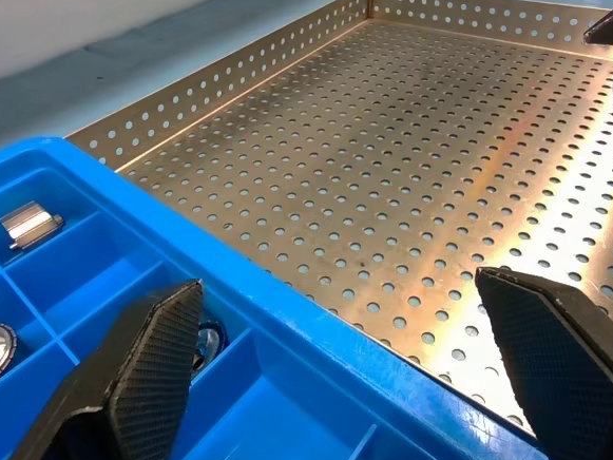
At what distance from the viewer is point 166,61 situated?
1.464 ft

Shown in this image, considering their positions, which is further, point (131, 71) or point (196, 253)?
point (131, 71)

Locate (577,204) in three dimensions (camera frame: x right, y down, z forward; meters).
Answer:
(0.182, -0.017, 0.277)

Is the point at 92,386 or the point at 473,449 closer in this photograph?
the point at 92,386

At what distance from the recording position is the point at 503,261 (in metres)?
0.25

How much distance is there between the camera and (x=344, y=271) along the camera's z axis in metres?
0.25

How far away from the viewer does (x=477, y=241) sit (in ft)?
0.85

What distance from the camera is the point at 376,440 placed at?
13.6 cm

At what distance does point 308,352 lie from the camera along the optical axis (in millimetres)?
138

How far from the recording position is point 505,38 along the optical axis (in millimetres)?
450

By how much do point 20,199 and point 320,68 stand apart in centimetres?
30.8

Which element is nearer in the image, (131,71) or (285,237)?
(285,237)

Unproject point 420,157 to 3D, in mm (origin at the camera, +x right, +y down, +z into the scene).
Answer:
(87, -55, 316)

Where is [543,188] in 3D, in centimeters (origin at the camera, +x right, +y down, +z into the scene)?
(16.6, -2.9, 28.8)

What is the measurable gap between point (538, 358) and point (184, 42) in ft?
1.65

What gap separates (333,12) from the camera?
0.48 m

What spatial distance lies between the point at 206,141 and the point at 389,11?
317mm

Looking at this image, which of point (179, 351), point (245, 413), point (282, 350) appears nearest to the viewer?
point (179, 351)

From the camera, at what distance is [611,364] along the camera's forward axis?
0.06m

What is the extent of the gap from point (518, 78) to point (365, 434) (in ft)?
1.24

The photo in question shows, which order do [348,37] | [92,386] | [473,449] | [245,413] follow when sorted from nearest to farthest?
[92,386]
[473,449]
[245,413]
[348,37]

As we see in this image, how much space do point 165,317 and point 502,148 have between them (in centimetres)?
31.1

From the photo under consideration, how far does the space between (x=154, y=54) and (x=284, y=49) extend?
0.15 meters
